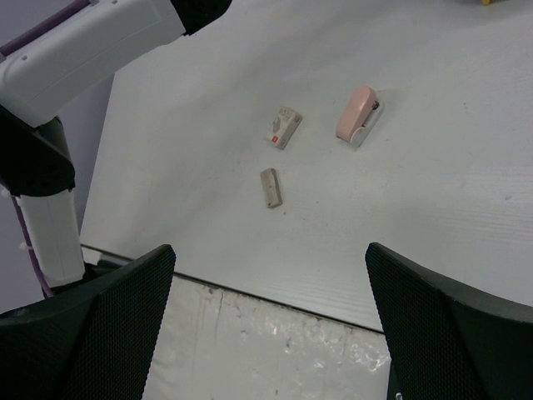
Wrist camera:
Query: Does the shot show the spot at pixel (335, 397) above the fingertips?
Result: No.
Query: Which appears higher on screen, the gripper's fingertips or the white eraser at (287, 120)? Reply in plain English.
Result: In the image, the white eraser at (287, 120) appears higher than the gripper's fingertips.
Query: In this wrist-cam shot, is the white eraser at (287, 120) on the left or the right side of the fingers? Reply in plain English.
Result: Horizontally, the white eraser at (287, 120) is offset from the gripper to the right.
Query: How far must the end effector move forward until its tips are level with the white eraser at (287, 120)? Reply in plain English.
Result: Depth-wise, along the approach, the white eraser at (287, 120) lies in front of the fingers by 11.5 inches.
